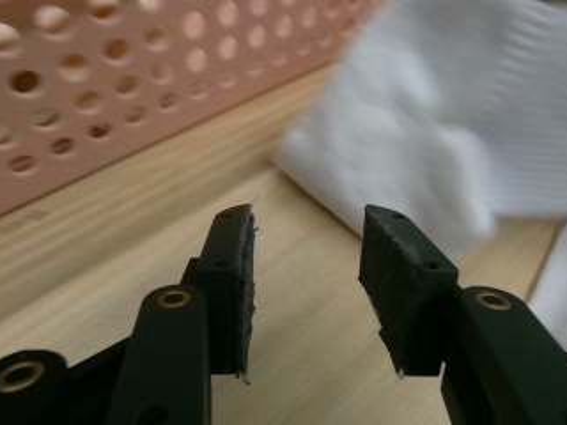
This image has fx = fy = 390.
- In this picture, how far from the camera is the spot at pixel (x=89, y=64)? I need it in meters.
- Looking through the camera, the spot at pixel (x=89, y=64) is about 0.125 meters away.
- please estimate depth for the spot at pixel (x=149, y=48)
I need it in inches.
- Seen from the camera, the spot at pixel (x=149, y=48) lies at a depth of 5.3 inches.
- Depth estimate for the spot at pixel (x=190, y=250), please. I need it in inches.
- Along the camera's viewing axis, the spot at pixel (x=190, y=250) is 6.0 inches out.
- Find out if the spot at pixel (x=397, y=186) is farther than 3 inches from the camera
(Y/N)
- Y
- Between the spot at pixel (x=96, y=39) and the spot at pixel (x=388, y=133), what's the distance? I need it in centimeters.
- The spot at pixel (x=388, y=133) lies at a distance from the spot at pixel (x=96, y=39) of about 10.7 centimeters.
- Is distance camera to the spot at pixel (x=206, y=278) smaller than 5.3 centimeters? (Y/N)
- N
